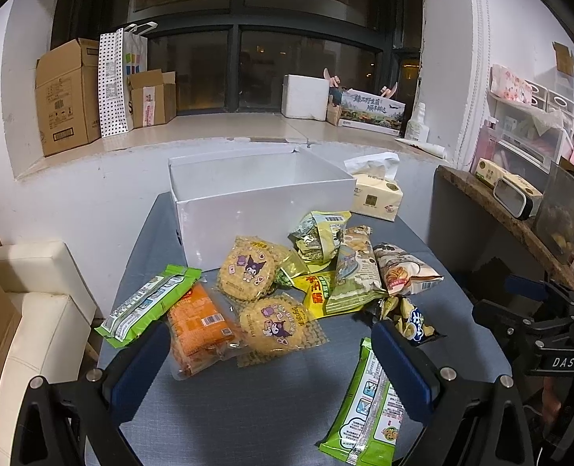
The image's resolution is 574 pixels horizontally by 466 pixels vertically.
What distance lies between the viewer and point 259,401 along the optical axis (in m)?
0.198

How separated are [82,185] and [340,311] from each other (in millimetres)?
681

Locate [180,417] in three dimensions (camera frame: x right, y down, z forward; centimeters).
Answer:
(-10.1, 17.7, 16.8)

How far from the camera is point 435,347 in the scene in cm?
26.2

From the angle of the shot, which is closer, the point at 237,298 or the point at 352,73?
the point at 237,298

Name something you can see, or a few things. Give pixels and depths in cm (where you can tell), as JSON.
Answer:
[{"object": "orange pack", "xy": [197, 329], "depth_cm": 22.3}, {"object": "blue-grey table", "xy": [237, 412], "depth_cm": 18.5}, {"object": "tissue pack", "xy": [376, 197], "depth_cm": 50.3}, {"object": "white seat", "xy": [40, 293]}, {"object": "empty white box", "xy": [261, 214], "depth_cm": 33.7}]

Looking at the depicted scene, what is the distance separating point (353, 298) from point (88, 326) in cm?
90.3

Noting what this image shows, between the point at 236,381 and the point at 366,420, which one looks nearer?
the point at 366,420

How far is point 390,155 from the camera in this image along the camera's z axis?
486mm

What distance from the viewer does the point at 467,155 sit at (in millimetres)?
676

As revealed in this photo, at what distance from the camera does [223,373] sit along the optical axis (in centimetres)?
21.9

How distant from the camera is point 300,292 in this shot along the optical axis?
1.085 ft

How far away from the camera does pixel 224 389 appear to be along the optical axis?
203 mm

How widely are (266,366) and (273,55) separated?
1.126 m

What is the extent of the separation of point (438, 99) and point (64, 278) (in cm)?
143.4

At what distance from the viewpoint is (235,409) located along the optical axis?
18.7cm

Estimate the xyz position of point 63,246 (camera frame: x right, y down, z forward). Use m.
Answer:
(-0.701, 0.024, 0.527)

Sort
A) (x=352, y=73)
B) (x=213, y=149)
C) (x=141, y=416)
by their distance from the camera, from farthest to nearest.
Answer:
(x=352, y=73) → (x=213, y=149) → (x=141, y=416)
